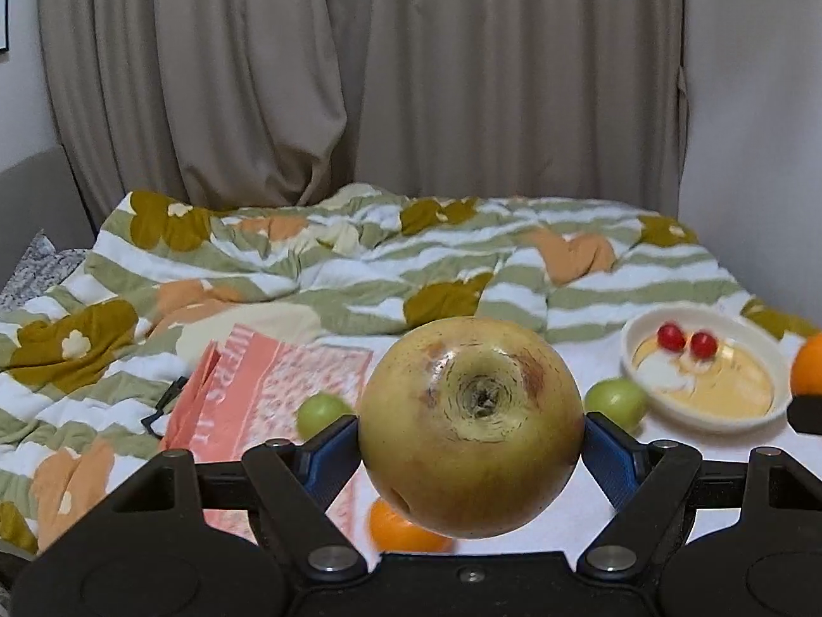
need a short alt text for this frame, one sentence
A black gripper holds a yellowish fruit in front of a bed with a patterned cover and more fruit on it.
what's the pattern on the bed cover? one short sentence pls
It has wavy green and white stripes with large flowers in mustard and orange.
distance camera the big yellowish pear at [470, 427]
Answer in inches. Reply in plain English.
From the viewpoint of this photo, the big yellowish pear at [470, 427] is 4.6 in away.
Quick one: is the big yellowish pear at [470, 427] under 1.7 in wide?
No.
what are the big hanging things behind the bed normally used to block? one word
Light
